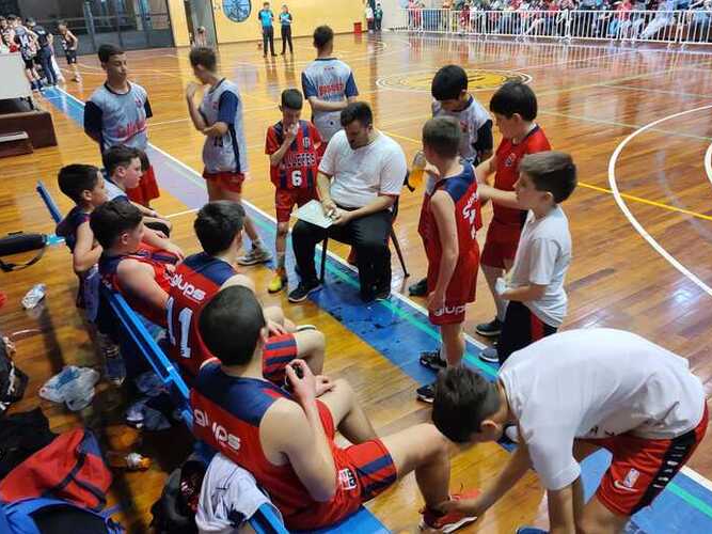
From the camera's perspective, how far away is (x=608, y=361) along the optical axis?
6.11 ft

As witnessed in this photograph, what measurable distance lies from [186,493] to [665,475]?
70.1 inches

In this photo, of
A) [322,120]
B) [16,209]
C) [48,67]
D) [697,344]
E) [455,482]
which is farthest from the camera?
[48,67]

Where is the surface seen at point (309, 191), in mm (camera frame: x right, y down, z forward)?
(-401, -643, 4885)

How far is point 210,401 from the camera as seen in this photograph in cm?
194

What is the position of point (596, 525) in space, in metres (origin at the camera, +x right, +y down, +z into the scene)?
(0.88, 0.95, 2.10)

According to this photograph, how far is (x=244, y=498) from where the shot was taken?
180 cm

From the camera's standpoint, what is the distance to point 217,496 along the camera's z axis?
191 cm

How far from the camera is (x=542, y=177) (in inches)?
98.3

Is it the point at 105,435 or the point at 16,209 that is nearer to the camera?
the point at 105,435

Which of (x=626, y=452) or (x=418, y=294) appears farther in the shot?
(x=418, y=294)

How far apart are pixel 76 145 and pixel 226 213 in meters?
8.27

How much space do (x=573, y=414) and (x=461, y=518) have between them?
100 cm

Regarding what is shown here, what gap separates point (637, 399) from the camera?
1920 millimetres

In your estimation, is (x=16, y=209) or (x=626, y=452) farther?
(x=16, y=209)

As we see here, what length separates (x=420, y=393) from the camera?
133 inches

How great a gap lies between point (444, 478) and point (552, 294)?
988mm

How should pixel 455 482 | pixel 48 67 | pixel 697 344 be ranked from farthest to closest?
pixel 48 67 > pixel 697 344 > pixel 455 482

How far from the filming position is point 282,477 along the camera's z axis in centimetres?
190

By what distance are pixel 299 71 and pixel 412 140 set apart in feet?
30.7

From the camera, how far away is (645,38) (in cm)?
1867

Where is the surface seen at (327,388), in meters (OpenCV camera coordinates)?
(-0.13, 0.53, 2.51)

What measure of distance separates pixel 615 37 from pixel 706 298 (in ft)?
60.5
